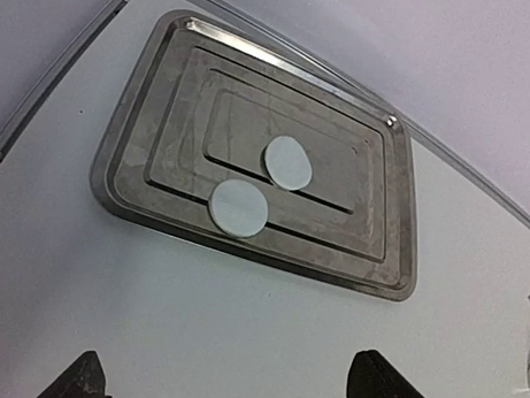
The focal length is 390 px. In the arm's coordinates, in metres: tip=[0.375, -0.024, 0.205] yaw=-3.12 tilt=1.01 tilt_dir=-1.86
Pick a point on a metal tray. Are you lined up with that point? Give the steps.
Metal tray: pixel (209, 94)
Where the gripper would land if lowered vertically: (115, 364)
Offset right in the picture ~ 0.064 m
Offset up in the picture ~ 0.259 m
Picture right, in the arm's axes = (cos(yaw), sin(yaw)) = (cos(-3.12), sin(-3.12)) = (-1.000, -0.022)
Picture up, in the arm's axes = (-sin(yaw), cos(yaw)) = (0.022, -1.000)
Move = offset right * picture right + offset up * picture up = 0.064 * (-1.000, -0.022) + 0.259 * (0.022, -1.000) = (-0.058, -0.260) m
Goal = tip + move = (0.375, -0.024) + (-0.058, -0.260) = (0.317, -0.284) m
Distance to move = sqrt((-0.058)**2 + (-0.260)**2) = 0.266 m
Lined up (within 0.02 m)? 0.266 >= 0.02, so no
